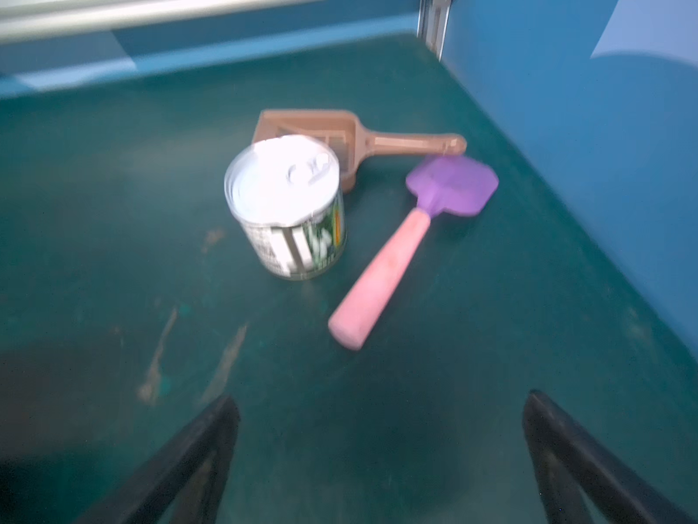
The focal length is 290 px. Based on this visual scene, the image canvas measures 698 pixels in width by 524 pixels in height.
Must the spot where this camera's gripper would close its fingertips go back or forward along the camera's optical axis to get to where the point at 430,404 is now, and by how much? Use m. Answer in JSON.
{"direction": "forward", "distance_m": 0.088}

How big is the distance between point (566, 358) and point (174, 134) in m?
0.416

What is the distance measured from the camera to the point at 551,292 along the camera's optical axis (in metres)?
0.220

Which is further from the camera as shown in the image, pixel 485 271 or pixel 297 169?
pixel 485 271

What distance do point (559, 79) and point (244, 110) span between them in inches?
13.13

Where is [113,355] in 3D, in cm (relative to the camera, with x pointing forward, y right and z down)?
(21.1, -15.7, 5.8)

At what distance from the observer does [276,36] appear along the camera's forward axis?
40.8 cm

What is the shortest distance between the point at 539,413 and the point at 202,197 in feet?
0.960

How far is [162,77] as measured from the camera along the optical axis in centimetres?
39.4

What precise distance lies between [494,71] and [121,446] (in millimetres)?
458

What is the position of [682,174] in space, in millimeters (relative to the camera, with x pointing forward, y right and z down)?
(182, 228, -56)

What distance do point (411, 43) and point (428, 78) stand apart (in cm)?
9.9

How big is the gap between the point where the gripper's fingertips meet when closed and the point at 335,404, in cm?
10.0

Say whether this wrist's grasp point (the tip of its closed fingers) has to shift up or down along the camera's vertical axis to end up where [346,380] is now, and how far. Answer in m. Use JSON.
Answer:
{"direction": "down", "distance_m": 0.025}

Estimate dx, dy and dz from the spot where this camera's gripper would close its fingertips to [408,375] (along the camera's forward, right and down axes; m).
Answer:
(0.098, 0.033, 0.023)

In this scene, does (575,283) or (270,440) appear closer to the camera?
(270,440)

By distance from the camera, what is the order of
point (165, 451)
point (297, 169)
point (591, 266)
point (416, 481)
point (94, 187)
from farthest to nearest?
point (94, 187) > point (591, 266) > point (297, 169) > point (416, 481) > point (165, 451)

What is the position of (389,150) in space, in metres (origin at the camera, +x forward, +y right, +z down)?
(0.268, 0.039, -0.097)

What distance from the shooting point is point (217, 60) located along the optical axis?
16.17 inches

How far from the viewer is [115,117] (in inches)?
13.86

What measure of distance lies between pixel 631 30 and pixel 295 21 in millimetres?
381

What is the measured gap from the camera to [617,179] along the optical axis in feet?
0.723

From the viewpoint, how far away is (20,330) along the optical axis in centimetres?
22.3

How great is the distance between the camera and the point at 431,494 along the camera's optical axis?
16.3 cm

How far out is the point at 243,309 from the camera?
0.734ft

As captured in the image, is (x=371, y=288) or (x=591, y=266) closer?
(x=371, y=288)

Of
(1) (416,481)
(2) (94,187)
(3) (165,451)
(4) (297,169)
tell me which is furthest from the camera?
(2) (94,187)
